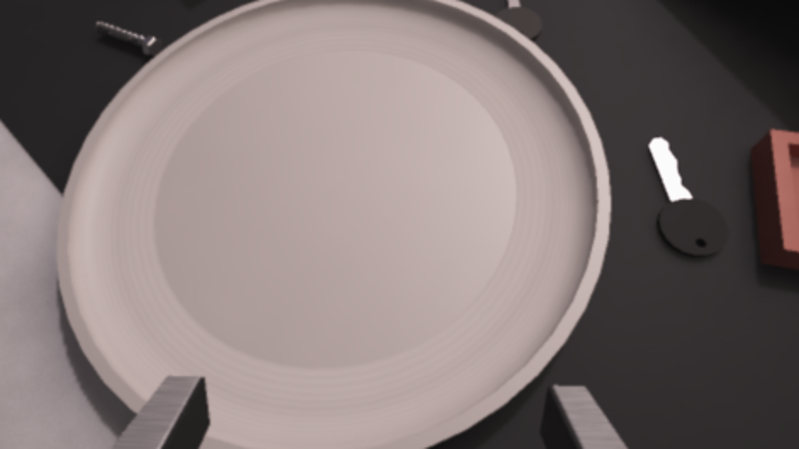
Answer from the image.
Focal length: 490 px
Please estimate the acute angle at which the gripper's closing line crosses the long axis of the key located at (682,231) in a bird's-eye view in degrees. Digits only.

75

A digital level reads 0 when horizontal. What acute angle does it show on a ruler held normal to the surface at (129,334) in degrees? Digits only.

70

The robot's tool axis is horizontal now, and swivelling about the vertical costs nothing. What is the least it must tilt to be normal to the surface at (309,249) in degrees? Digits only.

90

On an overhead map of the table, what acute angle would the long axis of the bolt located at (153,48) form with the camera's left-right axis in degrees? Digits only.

26

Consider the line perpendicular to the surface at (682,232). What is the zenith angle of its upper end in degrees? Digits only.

0

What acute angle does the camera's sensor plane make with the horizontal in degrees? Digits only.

27

